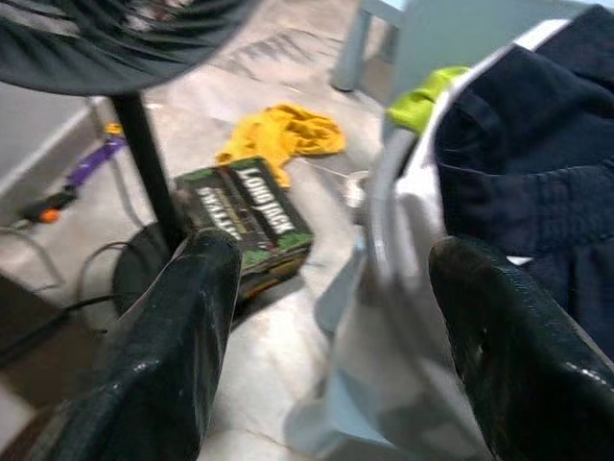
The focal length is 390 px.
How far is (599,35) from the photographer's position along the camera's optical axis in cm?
25.4

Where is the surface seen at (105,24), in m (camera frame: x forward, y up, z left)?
(0.248, 0.131, 0.131)

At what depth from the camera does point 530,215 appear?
15.9cm

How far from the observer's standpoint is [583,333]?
6.2 cm

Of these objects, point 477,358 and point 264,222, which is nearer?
point 477,358

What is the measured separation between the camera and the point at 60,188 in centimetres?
90.5

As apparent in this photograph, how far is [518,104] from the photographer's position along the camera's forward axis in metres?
0.184

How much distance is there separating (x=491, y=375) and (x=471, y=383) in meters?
0.010

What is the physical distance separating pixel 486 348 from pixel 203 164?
100.1cm

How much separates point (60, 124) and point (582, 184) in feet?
3.345

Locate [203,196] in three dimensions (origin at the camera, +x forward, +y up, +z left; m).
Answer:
(0.763, 0.065, 0.209)

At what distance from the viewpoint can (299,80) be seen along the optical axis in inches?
48.24

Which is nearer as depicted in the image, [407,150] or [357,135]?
[407,150]

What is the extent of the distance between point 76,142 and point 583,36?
101.6 cm

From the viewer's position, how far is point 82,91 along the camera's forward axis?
0.239 m

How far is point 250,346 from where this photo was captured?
0.780 meters

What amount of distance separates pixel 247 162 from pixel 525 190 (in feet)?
2.422

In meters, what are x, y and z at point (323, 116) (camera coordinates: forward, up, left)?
(1.116, 0.323, -0.036)

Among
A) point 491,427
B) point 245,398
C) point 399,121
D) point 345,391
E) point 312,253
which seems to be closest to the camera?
point 491,427

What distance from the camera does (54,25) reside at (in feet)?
0.787

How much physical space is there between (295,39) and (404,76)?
1.066 m

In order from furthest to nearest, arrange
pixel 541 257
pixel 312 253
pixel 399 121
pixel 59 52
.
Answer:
pixel 312 253 → pixel 399 121 → pixel 59 52 → pixel 541 257

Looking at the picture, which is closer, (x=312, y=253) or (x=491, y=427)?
(x=491, y=427)
